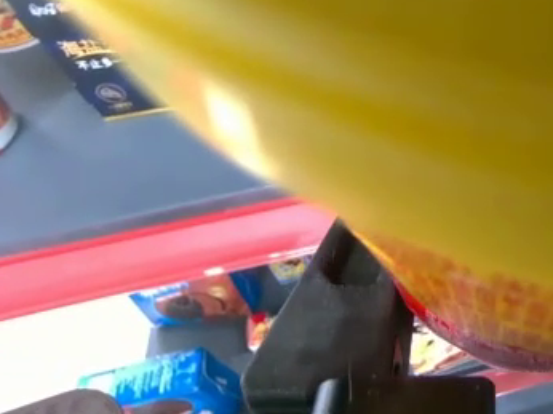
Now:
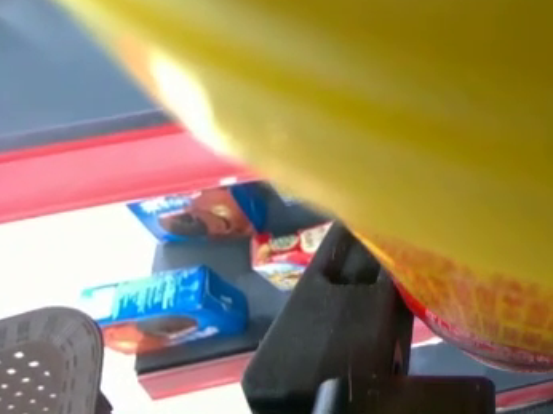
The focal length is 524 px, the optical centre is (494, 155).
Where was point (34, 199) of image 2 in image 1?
[64, 289]
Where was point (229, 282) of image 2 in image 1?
[224, 363]
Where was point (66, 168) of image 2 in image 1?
[95, 260]
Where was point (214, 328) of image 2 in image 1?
[208, 411]
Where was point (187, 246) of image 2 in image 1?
[183, 330]
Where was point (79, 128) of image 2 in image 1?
[109, 224]
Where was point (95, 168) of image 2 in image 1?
[121, 259]
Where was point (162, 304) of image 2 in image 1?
[159, 388]
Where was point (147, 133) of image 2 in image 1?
[170, 226]
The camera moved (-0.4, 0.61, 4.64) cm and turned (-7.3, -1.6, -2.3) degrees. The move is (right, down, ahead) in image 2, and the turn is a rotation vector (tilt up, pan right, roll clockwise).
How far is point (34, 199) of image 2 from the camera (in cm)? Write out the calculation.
Match in image 1: (64, 289)
Lens distortion: too large to triangulate
Depth by eye ≈ 27.9 cm
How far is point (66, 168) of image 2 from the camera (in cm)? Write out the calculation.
Match in image 1: (95, 260)
Lens distortion: too large to triangulate
Depth by eye ≈ 27.2 cm
